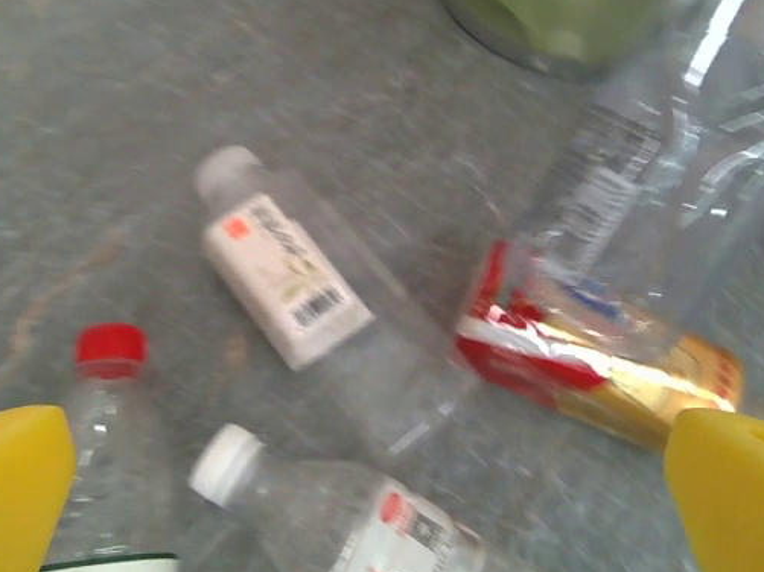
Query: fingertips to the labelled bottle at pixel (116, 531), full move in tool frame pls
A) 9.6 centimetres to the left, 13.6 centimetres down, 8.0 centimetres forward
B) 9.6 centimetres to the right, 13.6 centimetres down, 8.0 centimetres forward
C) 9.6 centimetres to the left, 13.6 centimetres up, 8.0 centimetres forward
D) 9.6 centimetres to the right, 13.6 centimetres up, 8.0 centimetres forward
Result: A) 9.6 centimetres to the left, 13.6 centimetres down, 8.0 centimetres forward
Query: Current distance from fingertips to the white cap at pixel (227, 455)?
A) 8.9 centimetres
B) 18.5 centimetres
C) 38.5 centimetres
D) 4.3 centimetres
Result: B) 18.5 centimetres
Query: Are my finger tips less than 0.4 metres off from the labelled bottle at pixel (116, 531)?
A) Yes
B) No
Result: A) Yes
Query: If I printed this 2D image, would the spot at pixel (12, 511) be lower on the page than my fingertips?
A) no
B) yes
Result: B) yes
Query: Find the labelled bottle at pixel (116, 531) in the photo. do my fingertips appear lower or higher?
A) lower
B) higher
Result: B) higher
